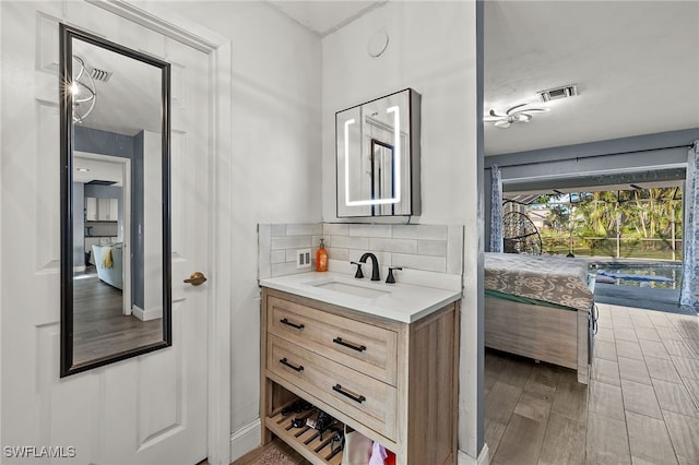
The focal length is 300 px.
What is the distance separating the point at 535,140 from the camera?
4980 millimetres

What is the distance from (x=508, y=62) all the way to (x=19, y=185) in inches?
130

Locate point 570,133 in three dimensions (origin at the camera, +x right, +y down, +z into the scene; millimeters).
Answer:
(3344, -1494, 4598)

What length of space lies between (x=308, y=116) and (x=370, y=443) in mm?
1995

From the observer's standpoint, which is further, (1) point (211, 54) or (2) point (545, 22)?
(2) point (545, 22)

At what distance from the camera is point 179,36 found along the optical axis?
1.51 metres

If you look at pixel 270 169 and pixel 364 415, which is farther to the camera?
pixel 270 169

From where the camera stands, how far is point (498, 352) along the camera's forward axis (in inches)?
124

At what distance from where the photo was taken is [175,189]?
1.54 metres

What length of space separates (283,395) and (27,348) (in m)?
1.23

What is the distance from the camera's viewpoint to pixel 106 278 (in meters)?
1.33

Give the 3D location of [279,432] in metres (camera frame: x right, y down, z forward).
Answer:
(-0.39, 1.12, 1.70)

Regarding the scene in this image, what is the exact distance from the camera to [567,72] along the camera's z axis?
2818 mm

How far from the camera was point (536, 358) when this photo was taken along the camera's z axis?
9.04 feet

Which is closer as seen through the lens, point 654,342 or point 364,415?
point 364,415

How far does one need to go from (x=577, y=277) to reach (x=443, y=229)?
1751mm

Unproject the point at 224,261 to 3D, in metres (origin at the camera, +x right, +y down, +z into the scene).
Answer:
(-0.67, 0.16, 1.63)

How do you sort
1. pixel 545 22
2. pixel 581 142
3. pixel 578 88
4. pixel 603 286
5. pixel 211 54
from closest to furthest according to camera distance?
pixel 211 54 < pixel 545 22 < pixel 578 88 < pixel 581 142 < pixel 603 286

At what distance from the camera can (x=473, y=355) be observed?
1531 millimetres

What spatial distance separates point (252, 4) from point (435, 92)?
1195 millimetres

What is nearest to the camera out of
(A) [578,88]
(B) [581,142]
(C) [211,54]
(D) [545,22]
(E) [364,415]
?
(E) [364,415]

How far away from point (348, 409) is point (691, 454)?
2018mm

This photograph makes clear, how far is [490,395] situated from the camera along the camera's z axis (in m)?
2.33
